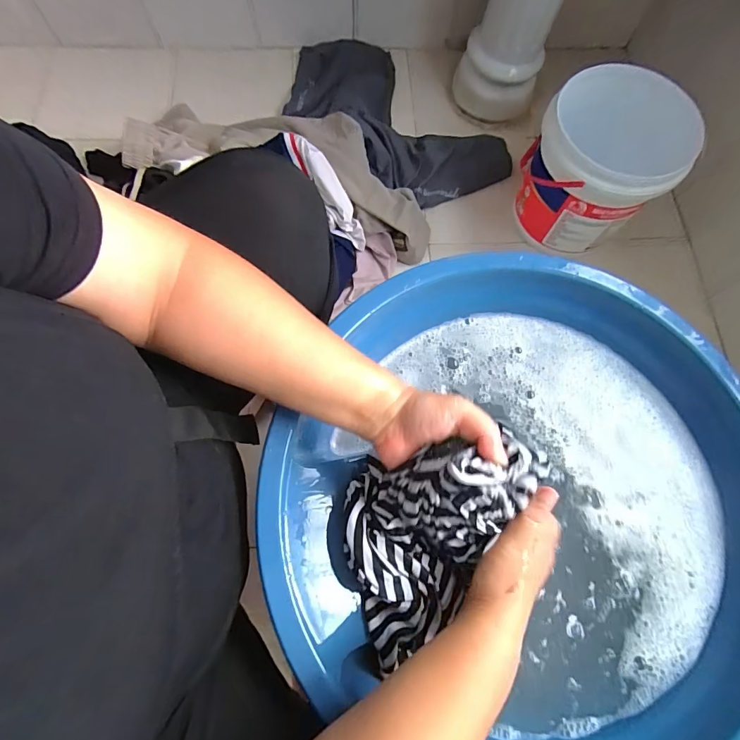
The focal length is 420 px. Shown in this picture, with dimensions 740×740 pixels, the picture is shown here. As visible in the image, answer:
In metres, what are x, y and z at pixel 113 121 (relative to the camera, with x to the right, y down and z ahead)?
(-0.760, -0.735, 1.241)

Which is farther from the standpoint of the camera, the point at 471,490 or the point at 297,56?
the point at 297,56

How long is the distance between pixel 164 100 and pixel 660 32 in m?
1.353

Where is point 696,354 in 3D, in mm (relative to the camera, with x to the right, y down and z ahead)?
(334, -16, 429)

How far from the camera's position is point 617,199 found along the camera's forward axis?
2.451ft

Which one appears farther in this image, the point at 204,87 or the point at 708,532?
the point at 204,87

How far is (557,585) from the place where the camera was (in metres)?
0.414

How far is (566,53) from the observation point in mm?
1137

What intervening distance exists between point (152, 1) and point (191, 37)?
0.099m

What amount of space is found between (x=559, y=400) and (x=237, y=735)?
1.433 ft

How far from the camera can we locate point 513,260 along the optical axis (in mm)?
450

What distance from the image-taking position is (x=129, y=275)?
269 mm

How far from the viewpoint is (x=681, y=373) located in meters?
0.449

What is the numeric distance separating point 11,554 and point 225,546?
191 mm

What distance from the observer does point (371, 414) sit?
13.01 inches

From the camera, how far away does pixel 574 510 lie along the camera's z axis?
0.430 meters

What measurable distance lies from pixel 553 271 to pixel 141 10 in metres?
1.232

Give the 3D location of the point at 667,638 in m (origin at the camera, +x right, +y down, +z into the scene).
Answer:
(0.281, 0.254, 0.396)

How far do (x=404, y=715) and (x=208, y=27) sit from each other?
1395mm

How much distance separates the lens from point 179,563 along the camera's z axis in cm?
24.4

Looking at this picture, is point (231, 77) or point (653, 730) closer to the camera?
point (653, 730)

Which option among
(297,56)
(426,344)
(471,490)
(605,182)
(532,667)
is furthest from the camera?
(297,56)

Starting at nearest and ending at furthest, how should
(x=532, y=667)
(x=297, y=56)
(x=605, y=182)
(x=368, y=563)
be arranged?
1. (x=368, y=563)
2. (x=532, y=667)
3. (x=605, y=182)
4. (x=297, y=56)
